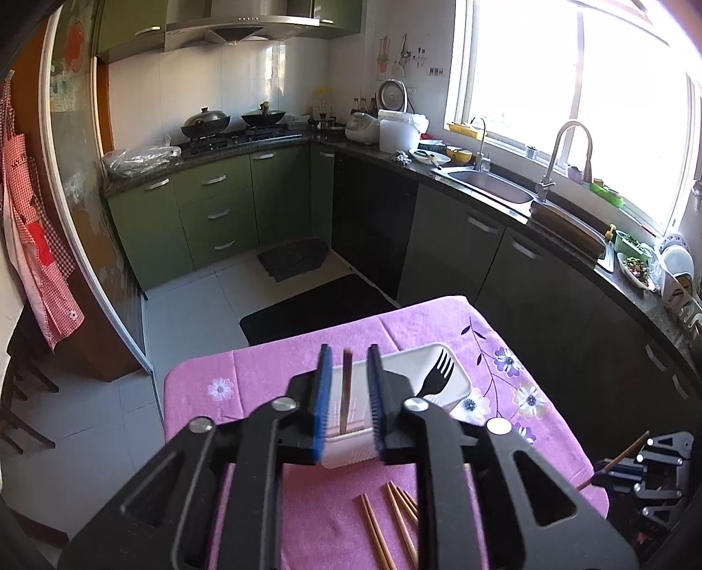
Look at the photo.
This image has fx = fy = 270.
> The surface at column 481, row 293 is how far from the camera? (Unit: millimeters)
946
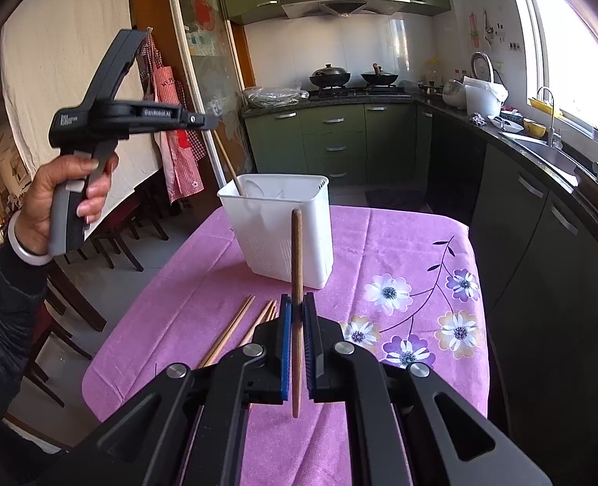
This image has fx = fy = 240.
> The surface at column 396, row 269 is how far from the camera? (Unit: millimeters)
366
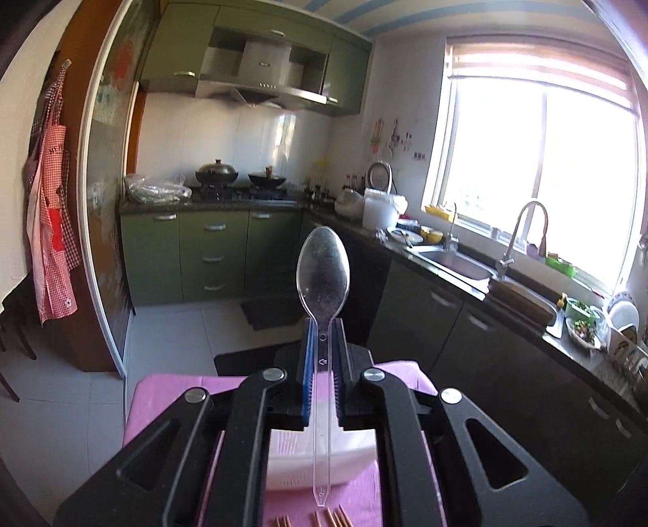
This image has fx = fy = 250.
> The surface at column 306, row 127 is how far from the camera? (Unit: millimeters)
2065
